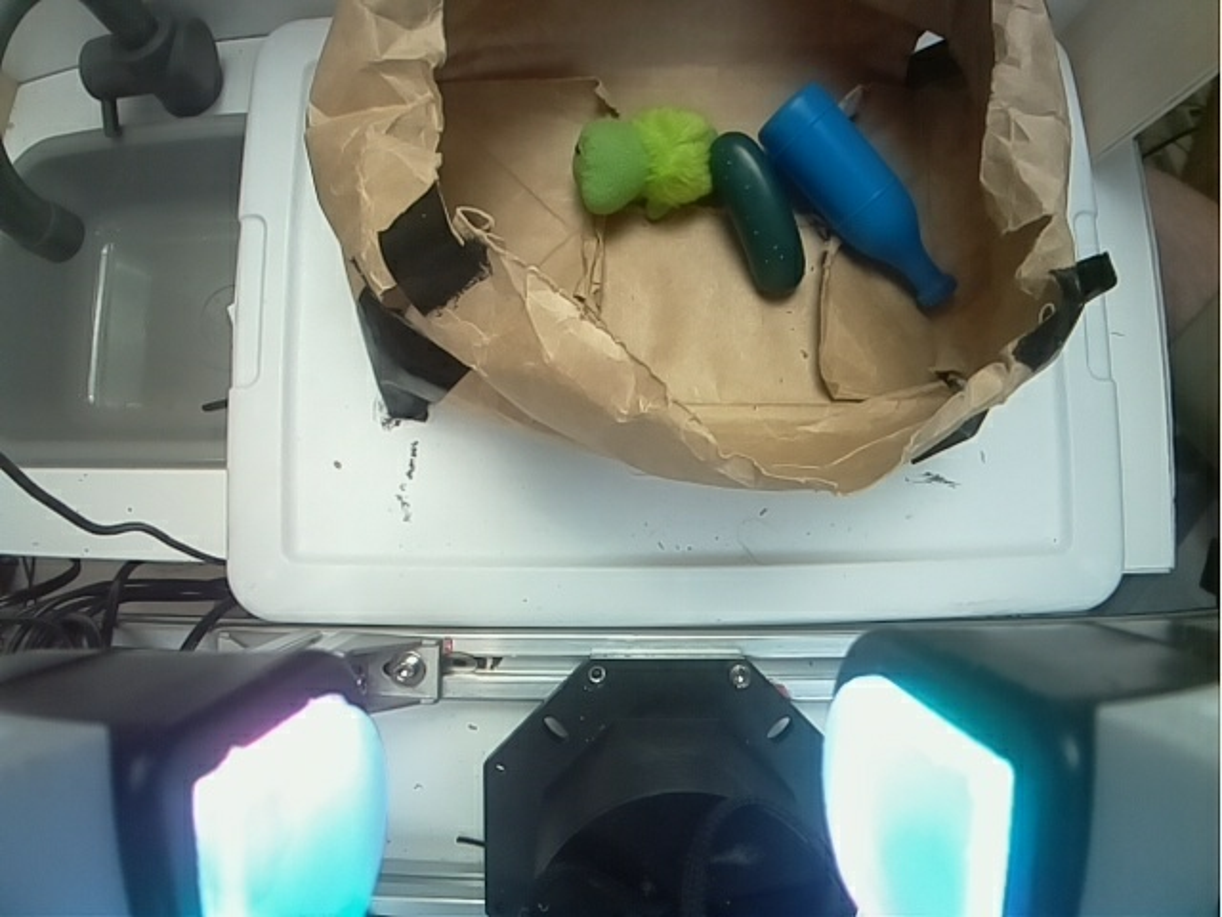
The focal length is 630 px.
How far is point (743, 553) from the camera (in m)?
0.28
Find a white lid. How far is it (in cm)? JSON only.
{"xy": [669, 535], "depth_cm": 28.0}
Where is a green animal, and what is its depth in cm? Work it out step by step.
Position in the image: (640, 163)
Edge pixels: (575, 157), (709, 166)
Size in the image = √((709 − 575)² + (166 − 157)²) = 134 px
Real size ≈ 5.7 cm
Distance from the camera = focal length × real size ÷ size in the image = 630 × 5.7 ÷ 134 = 26.8 cm
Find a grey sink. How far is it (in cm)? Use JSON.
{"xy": [117, 287], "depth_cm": 36.5}
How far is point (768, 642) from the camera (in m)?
0.28
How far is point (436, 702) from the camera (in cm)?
27.8
